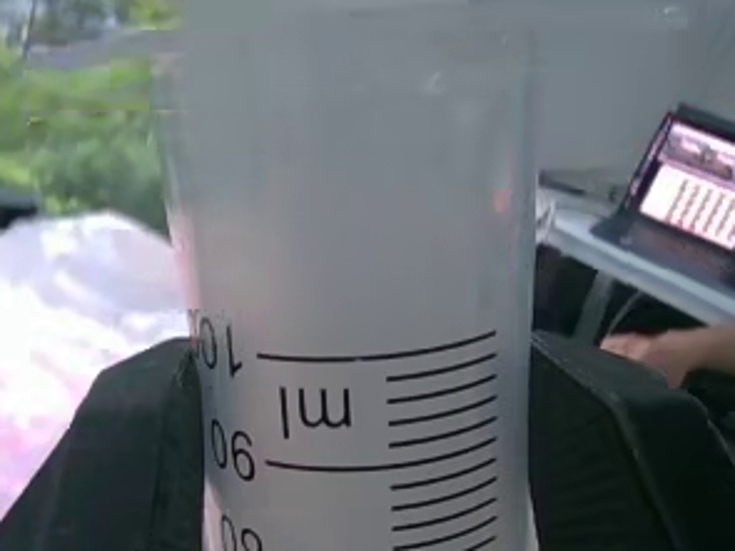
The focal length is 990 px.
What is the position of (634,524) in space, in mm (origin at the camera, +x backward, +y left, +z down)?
(-71, -19, 18)

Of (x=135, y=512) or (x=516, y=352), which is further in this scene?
(x=516, y=352)

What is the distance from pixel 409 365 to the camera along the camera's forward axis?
88mm

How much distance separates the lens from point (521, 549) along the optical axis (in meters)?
0.100

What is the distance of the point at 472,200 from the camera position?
3.50 inches

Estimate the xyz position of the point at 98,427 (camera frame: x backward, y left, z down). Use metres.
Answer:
(-0.078, 0.022, 0.013)

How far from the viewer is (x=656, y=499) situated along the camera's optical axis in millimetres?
69

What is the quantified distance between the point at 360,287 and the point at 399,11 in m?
0.024

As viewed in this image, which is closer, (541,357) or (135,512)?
(135,512)

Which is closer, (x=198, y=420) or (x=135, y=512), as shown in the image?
(x=135, y=512)

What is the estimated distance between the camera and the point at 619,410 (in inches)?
3.07

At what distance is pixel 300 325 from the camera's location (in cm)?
8.8

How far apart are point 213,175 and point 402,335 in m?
0.022

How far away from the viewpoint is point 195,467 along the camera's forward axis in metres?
0.089

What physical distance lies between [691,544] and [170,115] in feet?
0.182

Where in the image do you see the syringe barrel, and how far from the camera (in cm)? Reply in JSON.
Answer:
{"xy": [360, 459], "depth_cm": 9.0}

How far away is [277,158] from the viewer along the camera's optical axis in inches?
3.35

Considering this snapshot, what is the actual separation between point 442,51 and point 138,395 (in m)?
0.039
